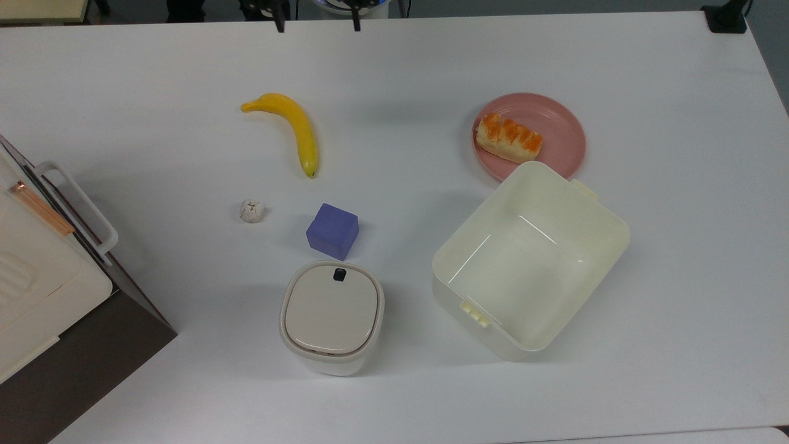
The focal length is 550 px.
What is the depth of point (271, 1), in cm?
61.7
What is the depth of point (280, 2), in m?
0.61
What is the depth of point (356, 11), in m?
0.63
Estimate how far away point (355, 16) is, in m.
0.64
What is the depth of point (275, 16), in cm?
64.1
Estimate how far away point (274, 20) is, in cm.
65.5
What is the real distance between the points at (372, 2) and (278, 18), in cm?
11.4
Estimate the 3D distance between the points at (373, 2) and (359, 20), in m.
0.04
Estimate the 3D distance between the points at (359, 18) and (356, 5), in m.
0.03
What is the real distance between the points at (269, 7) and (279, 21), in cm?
2.6
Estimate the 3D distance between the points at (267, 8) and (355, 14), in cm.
10.1
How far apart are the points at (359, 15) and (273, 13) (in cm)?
9.9
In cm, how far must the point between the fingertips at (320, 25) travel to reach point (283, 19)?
4.5
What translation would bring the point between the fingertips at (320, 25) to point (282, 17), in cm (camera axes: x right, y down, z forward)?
-4.4, -0.4, -1.5
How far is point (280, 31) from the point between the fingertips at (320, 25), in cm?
4.8
